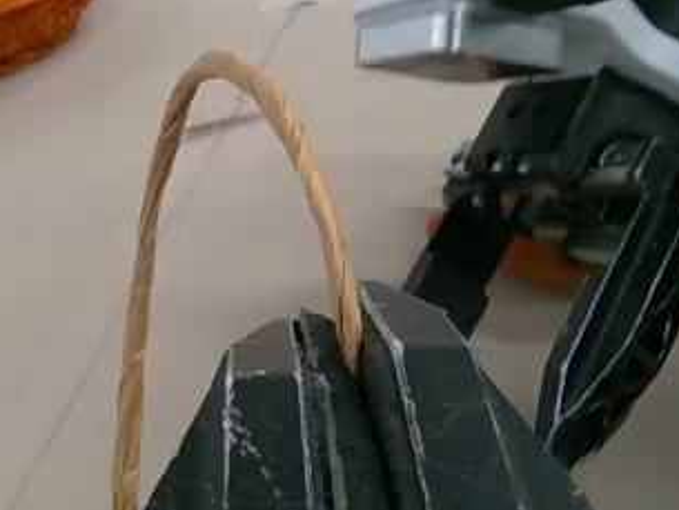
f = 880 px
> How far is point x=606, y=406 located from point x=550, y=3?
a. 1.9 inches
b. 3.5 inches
b.
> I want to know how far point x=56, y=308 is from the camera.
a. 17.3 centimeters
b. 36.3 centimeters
b.
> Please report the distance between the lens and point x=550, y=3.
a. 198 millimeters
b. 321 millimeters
a.
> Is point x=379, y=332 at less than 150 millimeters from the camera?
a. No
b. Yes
b.
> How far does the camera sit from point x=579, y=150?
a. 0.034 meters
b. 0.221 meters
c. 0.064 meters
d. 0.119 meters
b.
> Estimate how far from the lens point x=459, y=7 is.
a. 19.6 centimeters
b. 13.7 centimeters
a.
